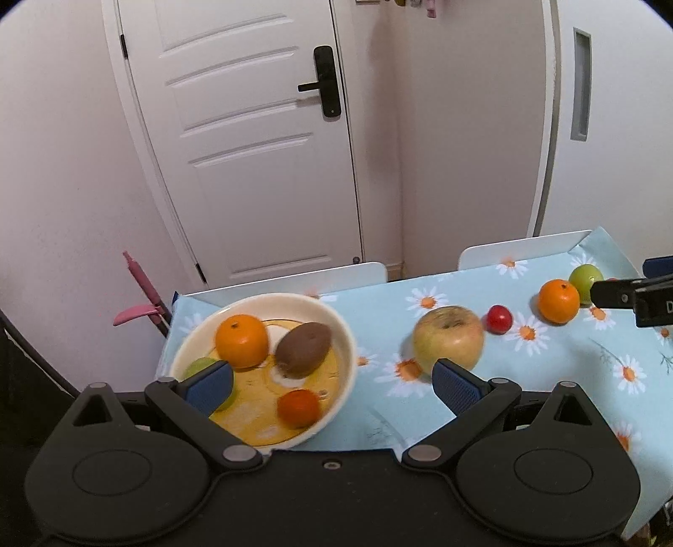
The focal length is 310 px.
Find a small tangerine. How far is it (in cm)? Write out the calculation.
Pixel: (299, 408)
Edge pixels: (277, 413), (321, 405)
Span in the image = sqrt((321 - 277)^2 + (413 - 405)^2) = 45 px
Physical span: about 3.9 cm
Depth = focal length * physical span / span in the image = 310 * 3.9 / 45 = 26.9 cm
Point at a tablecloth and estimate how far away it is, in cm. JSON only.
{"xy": [547, 379], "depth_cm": 27.2}
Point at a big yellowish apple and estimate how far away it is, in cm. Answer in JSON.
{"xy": [448, 340], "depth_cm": 26.7}
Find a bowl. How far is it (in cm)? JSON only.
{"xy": [345, 337], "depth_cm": 32.0}
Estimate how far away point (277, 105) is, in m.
0.991
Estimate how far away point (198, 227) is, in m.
1.268
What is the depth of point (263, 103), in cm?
97.8
